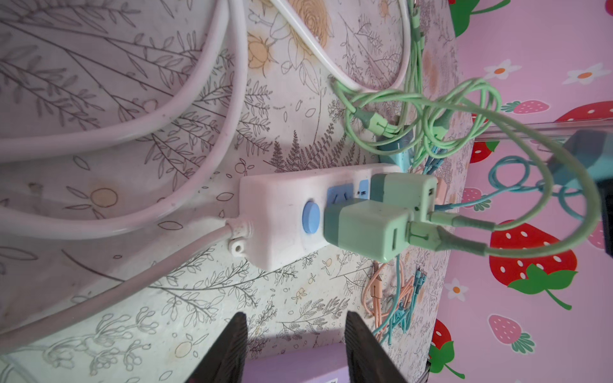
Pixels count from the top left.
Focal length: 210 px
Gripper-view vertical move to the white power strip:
up
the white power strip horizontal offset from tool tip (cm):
left 1.3
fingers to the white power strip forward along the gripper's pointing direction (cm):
4.1
